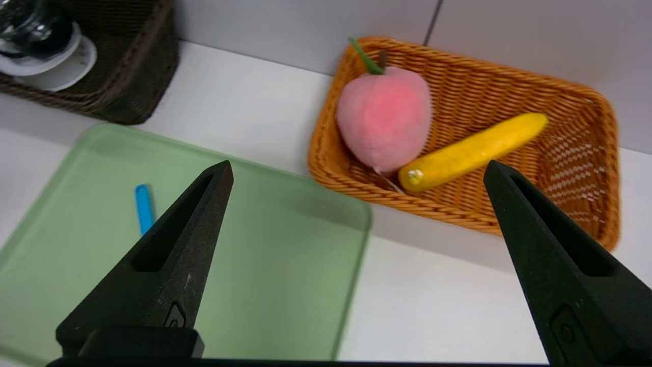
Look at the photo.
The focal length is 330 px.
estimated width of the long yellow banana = 38 mm
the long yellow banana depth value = 369 mm
